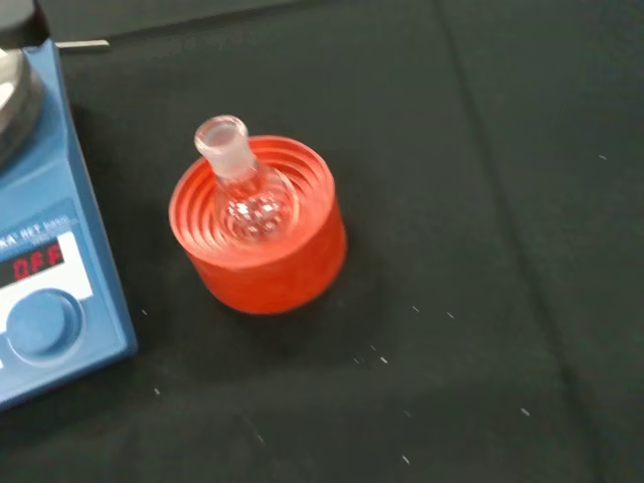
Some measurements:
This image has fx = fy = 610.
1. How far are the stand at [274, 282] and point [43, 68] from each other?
243 millimetres
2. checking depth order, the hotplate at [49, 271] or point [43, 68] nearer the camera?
The hotplate at [49, 271]
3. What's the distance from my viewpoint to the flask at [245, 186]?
328 millimetres
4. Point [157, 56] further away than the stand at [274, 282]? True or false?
True
